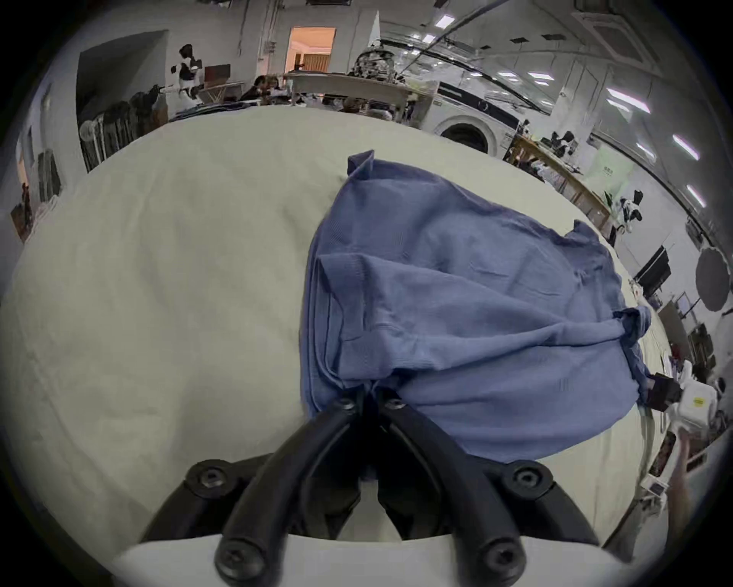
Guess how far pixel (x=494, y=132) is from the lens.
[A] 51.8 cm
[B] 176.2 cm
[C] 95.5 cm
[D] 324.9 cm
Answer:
[C] 95.5 cm
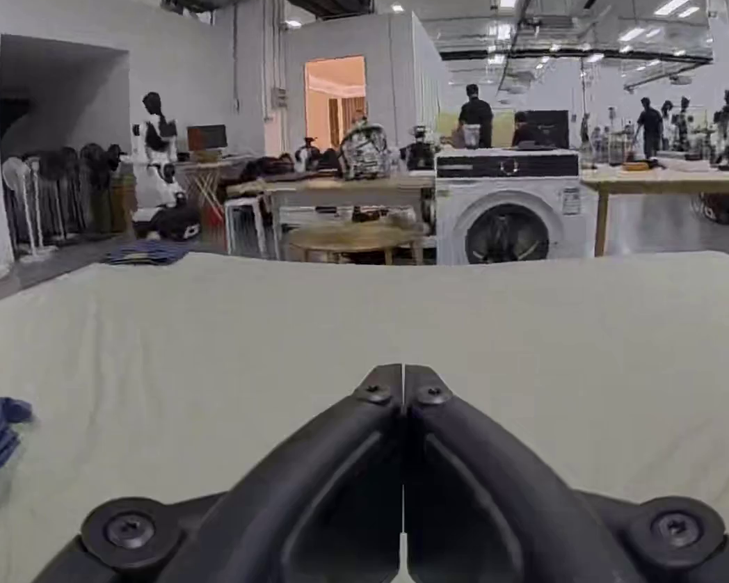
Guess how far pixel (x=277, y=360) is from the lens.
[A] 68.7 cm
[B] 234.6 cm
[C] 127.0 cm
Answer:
[A] 68.7 cm
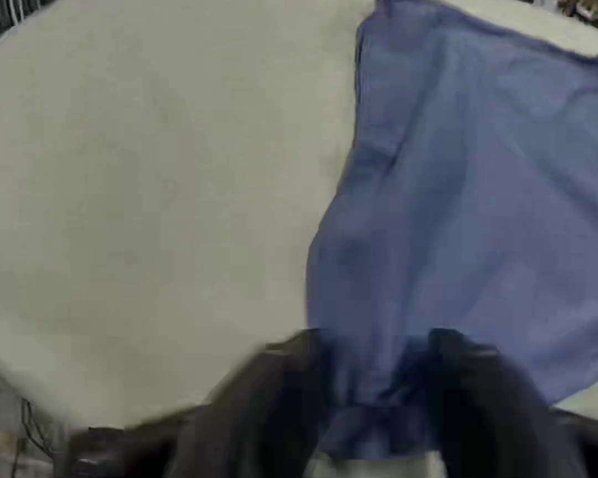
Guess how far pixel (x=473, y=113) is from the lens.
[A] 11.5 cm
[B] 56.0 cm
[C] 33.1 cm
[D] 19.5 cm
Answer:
[D] 19.5 cm
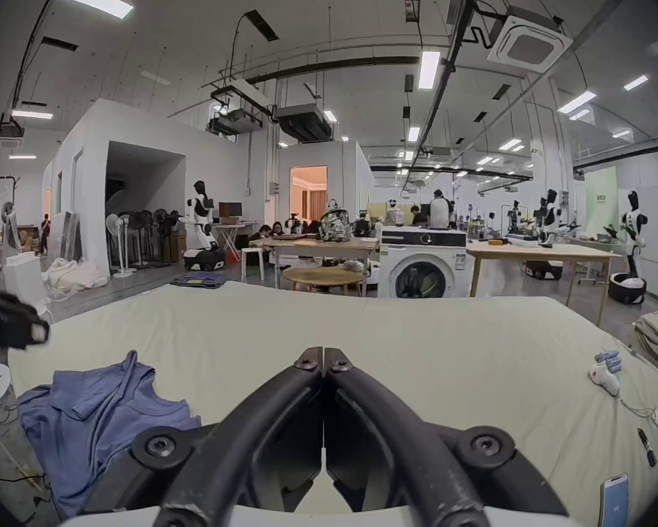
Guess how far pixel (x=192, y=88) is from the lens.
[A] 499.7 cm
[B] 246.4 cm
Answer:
[A] 499.7 cm
